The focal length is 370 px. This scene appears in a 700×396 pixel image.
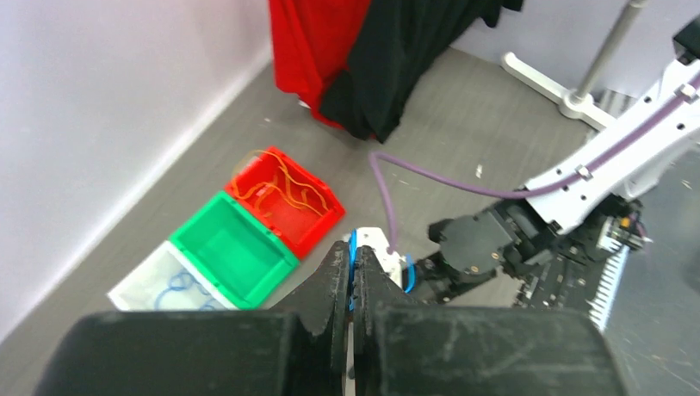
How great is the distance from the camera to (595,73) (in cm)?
67.0

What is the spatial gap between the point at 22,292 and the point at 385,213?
0.65 meters

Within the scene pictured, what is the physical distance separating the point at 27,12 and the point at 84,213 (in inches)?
13.28

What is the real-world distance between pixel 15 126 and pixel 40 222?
171mm

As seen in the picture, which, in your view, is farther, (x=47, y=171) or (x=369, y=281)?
(x=47, y=171)

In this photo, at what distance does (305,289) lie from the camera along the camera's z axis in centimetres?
9.3

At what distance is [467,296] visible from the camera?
2.040ft

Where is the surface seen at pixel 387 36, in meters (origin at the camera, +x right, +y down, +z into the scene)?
(0.047, -0.205, 0.473)

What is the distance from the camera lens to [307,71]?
2.030ft

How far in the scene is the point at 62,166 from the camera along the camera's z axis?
61.2 cm

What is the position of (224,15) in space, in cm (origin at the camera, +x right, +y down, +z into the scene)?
(-25.4, -37.1, 75.8)

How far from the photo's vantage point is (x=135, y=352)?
0.106 ft

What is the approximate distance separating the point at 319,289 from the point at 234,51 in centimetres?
84.9

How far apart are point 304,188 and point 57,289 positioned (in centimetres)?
48.5

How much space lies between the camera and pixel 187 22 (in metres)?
0.69

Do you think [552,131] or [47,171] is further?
[552,131]

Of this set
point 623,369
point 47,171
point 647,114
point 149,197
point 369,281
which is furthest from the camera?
point 149,197

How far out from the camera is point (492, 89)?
2.687 feet

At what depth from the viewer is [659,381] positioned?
54.1 centimetres

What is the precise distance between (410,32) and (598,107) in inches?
21.01

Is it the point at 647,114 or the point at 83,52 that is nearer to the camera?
the point at 647,114

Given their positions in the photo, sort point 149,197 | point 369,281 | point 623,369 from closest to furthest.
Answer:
point 369,281, point 623,369, point 149,197

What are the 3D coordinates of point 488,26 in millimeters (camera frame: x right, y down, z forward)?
(296, -366, 788)
